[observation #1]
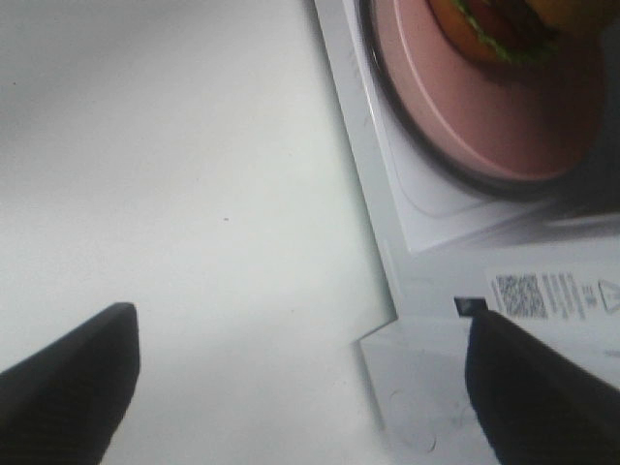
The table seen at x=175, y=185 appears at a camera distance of 27.7cm.
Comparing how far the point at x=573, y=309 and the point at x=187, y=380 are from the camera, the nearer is the point at x=573, y=309.
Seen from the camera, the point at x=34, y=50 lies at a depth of 25.5cm.
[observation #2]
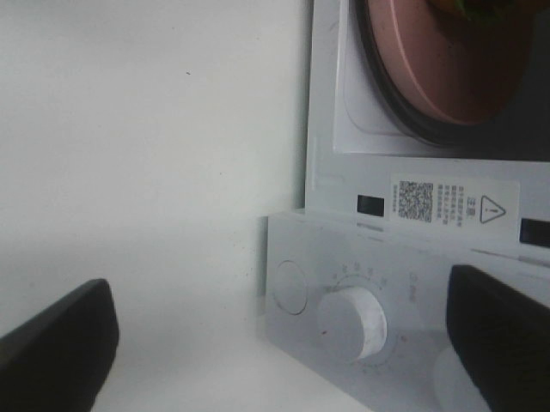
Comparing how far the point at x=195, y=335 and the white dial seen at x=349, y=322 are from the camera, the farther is the point at x=195, y=335.
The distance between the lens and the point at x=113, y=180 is 25.1cm.
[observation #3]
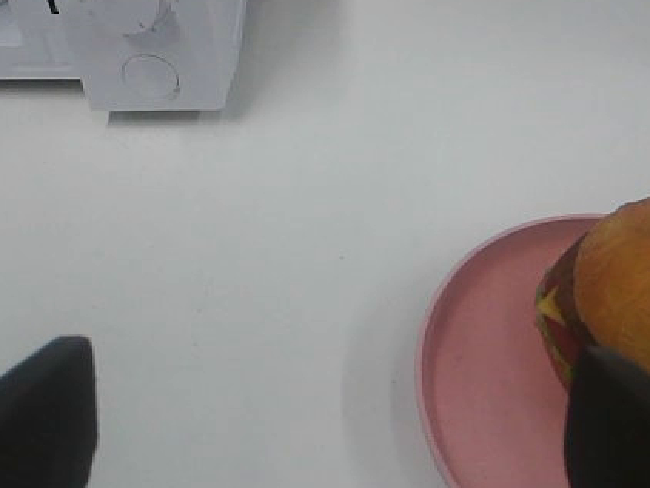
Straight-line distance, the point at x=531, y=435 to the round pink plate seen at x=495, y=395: 2.5cm.
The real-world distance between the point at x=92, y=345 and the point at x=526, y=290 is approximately 23.3cm.
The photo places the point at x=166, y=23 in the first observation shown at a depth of 29.1cm.
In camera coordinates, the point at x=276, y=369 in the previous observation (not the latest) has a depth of 35.3cm.
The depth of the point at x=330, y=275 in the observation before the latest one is 25.7cm.
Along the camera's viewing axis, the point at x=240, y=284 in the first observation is 28.5cm out.
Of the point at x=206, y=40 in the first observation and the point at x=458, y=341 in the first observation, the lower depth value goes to the point at x=458, y=341 in the first observation.
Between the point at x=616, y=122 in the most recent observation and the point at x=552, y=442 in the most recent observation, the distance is 25.3cm.
